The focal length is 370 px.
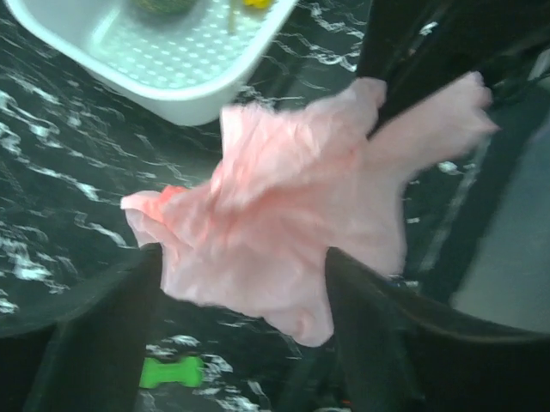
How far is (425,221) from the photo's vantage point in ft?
1.676

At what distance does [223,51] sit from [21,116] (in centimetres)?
29.4

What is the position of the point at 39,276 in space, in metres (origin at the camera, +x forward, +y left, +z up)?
(0.452, 0.302, -0.091)

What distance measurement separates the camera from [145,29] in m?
0.517

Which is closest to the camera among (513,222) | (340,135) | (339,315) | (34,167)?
(339,315)

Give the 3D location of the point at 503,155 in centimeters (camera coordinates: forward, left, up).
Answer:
(53.4, -31.3, 6.9)

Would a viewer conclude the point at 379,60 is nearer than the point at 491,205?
Yes

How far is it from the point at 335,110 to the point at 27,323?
0.117 m

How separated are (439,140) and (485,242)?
0.414m

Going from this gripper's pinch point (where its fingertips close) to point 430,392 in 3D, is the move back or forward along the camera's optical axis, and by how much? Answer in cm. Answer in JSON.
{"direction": "back", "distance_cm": 8.4}

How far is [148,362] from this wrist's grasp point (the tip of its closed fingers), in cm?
35.7

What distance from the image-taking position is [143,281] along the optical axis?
12.0 centimetres

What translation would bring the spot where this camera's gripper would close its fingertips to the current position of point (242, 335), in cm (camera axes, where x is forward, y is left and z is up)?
(31.7, 2.7, -14.4)

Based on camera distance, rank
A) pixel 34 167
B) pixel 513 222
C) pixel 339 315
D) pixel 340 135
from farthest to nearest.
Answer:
pixel 513 222, pixel 34 167, pixel 340 135, pixel 339 315

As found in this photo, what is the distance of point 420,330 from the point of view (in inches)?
2.75

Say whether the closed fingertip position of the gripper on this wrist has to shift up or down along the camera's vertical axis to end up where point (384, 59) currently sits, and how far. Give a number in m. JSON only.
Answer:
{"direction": "up", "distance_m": 0.073}

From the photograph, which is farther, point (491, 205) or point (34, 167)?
point (491, 205)

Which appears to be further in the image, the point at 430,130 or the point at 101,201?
the point at 101,201

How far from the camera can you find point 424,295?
0.493 metres

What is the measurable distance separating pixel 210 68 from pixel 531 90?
458 mm

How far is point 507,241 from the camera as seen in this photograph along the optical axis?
1.688 feet

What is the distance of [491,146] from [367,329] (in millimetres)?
531

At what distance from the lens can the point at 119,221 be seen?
473mm

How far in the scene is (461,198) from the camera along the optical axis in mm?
519

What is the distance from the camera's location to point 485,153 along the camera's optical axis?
532 mm

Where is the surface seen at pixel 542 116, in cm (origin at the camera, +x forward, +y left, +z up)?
(54.9, -37.5, 12.6)
